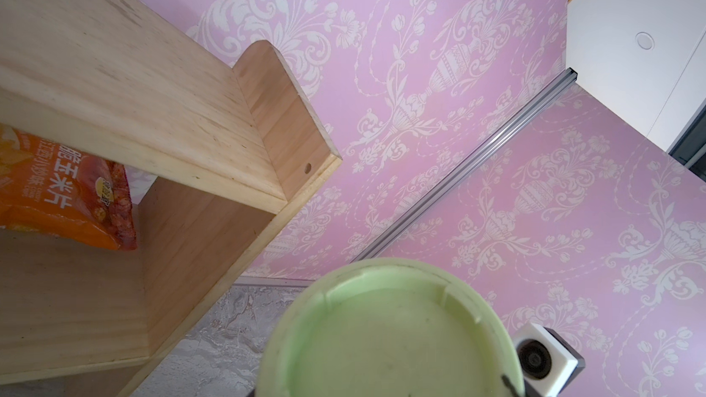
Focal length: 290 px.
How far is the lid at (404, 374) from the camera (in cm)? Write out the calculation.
Actual size ~ 6.7 cm
Opposite edges: (259, 374), (521, 374)
Size in pixels = 521 - 259 = 262 px
Distance from the camera = focal length * actual size / size in pixels = 290 * 6.7 / 262 = 7.4 cm
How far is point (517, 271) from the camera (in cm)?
77.7
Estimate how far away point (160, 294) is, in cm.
29.1
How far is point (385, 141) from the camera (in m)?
0.644
